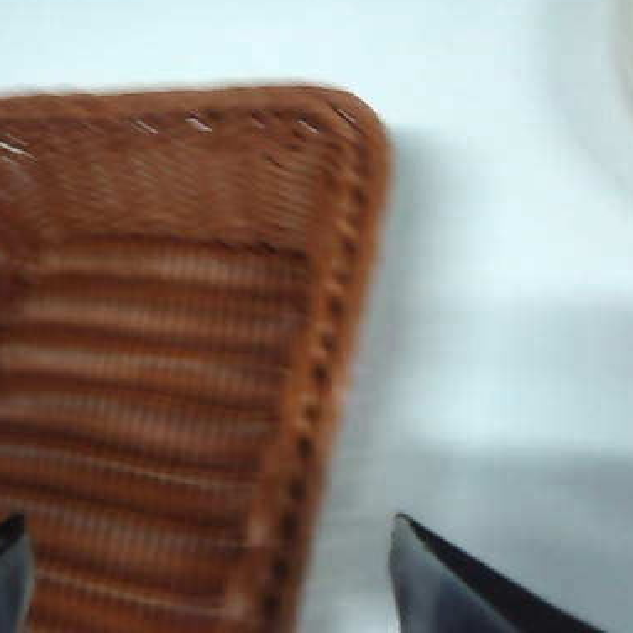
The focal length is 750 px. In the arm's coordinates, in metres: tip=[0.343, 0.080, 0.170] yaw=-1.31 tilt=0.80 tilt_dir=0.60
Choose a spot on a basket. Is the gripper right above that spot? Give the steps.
Basket: at (133, 375)
Where the gripper would land: (351, 630)
Error right in the image ≈ -0.080 m
Error up in the image ≈ 0.098 m
Image right, in the arm's axes = (cos(yaw), sin(yaw)) = (cos(-1.31), sin(-1.31)) = (0.258, -0.966)
Image up, in the arm's axes = (-sin(yaw), cos(yaw)) = (0.966, 0.258)
Move = error right × image right + error up × image up = -0.080 × (0.258, -0.966) + 0.098 × (0.966, 0.258) = (0.074, 0.103) m
Goal = tip + move = (0.343, 0.080) + (0.074, 0.103) = (0.417, 0.183) m
Length of the move = √(0.074² + 0.103²) = 0.127 m
Lined up (within 0.02 m)? 0.127 ≥ 0.02, so no
